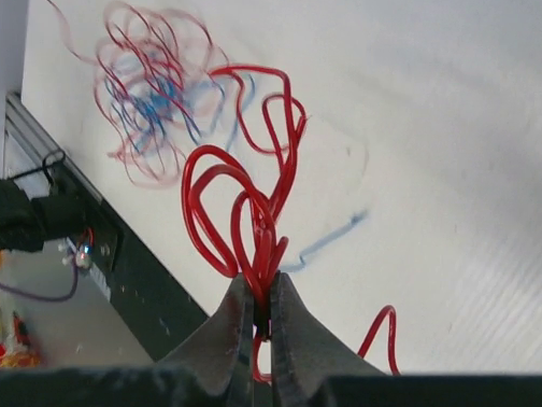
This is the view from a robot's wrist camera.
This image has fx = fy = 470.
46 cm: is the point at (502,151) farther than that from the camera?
no
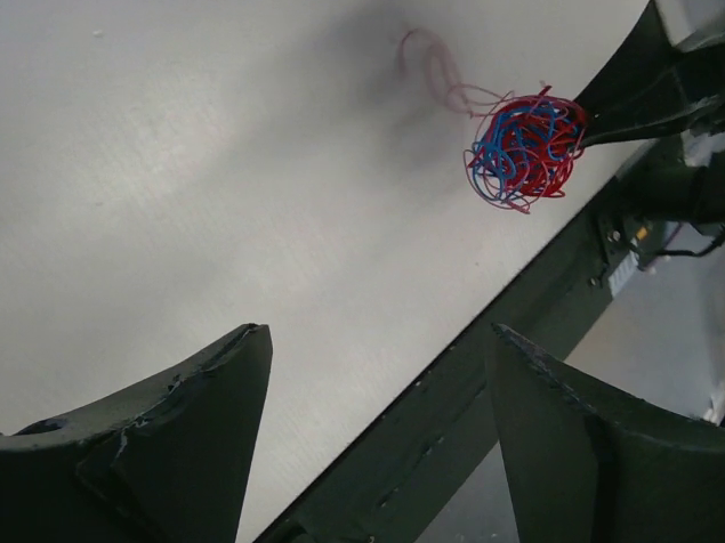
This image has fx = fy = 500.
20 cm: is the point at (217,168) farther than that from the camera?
yes
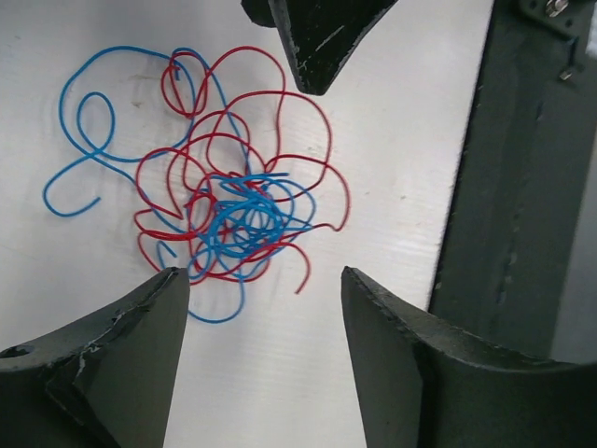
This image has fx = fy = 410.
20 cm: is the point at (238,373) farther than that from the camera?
yes
